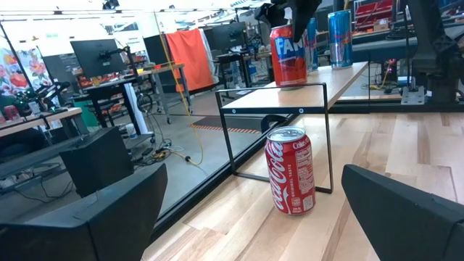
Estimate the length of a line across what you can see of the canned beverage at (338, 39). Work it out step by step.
True size ≈ 5.2 cm
Endpoints: (329, 40), (351, 39)
Size in the image = √((351 − 329)² + (40 − 39)²) = 22 px
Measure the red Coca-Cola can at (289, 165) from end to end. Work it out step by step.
True size ≈ 12.6 cm
Endpoints: (286, 127), (294, 214)
Size in the image = √((294 − 286)² + (214 − 127)²) = 87 px
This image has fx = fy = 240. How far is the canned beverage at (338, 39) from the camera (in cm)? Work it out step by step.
Depth = focal length × true size ÷ size in the image = 240 × 5.2 ÷ 22 = 56.7 cm
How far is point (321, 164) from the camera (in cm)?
46.5
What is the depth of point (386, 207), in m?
0.080
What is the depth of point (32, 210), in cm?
229.7
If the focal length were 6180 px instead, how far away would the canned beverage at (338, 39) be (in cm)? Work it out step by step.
Depth = focal length × true size ÷ size in the image = 6180 × 5.2 ÷ 22 = 1460.7 cm
